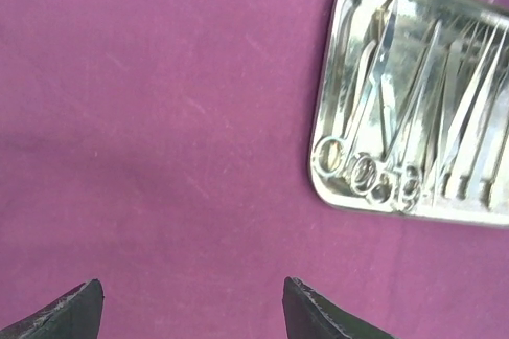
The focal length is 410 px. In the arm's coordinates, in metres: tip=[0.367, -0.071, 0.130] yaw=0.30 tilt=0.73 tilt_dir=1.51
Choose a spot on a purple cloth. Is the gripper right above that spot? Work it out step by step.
Purple cloth: at (140, 92)
Where the gripper would land: (145, 224)
Error right in the image ≈ -0.002 m
Error up in the image ≈ 0.079 m
Image right, in the arm's axes = (cos(yaw), sin(yaw)) = (cos(0.30), sin(0.30)) = (0.955, 0.296)
Image up, in the arm's axes = (-sin(yaw), cos(yaw)) = (-0.296, 0.955)
Move = error right × image right + error up × image up = -0.002 × (0.955, 0.296) + 0.079 × (-0.296, 0.955) = (-0.025, 0.075) m
New position = tip + move = (0.367, -0.071) + (-0.025, 0.075) = (0.342, 0.004) m
Distance to move = √((-0.025)² + 0.075²) = 0.079 m
Lined up (within 0.02 m)? 0.079 ≥ 0.02, so no
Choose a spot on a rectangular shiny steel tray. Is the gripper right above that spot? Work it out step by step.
Rectangular shiny steel tray: at (446, 73)
Where the gripper would land: (145, 224)
Error right in the image ≈ 0.230 m
Error up in the image ≈ 0.105 m
Image right, in the arm's axes = (cos(yaw), sin(yaw)) = (cos(0.30), sin(0.30)) = (0.955, 0.296)
Image up, in the arm's axes = (-sin(yaw), cos(yaw)) = (-0.296, 0.955)
Move = error right × image right + error up × image up = 0.230 × (0.955, 0.296) + 0.105 × (-0.296, 0.955) = (0.189, 0.168) m
New position = tip + move = (0.367, -0.071) + (0.189, 0.168) = (0.556, 0.097) m
Distance to move = √(0.189² + 0.168²) = 0.253 m
Lined up (within 0.02 m)? 0.253 ≥ 0.02, so no
